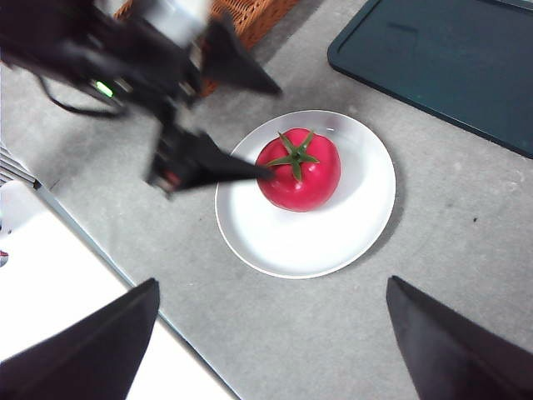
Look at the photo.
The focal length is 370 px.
I need the actual distance from the basket near column 254, row 17 to the tomato near column 302, row 158, not the on-screen one.
203 millimeters
Estimate the camera's range to the white plate.
377 millimeters
How wide is the tomato, for grasping purposes?
78 millimeters
From this vantage point, how far off is the tomato?
336 millimeters
